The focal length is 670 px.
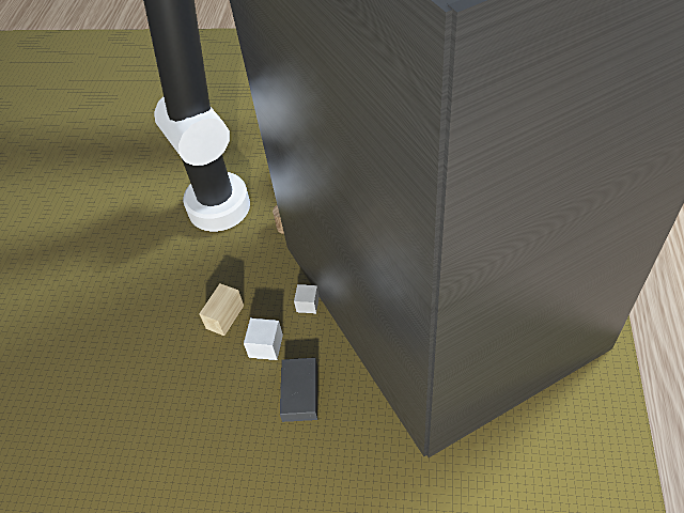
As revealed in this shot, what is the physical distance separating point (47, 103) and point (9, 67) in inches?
5.74

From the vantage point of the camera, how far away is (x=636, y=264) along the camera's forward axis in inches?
24.22

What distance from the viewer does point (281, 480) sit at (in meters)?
0.71

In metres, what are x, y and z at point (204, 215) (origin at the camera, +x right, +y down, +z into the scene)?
(-0.185, -0.055, 0.900)

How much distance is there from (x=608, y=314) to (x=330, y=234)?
0.29 m

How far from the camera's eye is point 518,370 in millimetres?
657

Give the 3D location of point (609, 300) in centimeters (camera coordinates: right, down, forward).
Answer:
(26.1, 4.3, 64.8)

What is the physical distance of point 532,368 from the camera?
674 millimetres

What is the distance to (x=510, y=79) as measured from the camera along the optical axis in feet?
1.11

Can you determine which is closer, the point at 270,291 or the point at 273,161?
the point at 273,161

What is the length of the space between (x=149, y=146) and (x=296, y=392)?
50.6 cm

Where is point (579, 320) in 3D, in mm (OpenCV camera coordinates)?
(230, 62, 644)

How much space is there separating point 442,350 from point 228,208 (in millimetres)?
460

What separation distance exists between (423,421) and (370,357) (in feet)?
0.37

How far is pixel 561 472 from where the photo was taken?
68.8 centimetres

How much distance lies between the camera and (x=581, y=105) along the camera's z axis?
0.39m

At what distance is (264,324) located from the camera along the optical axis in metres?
0.79

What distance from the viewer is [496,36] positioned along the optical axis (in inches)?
12.27

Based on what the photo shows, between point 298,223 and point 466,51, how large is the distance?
1.544 ft
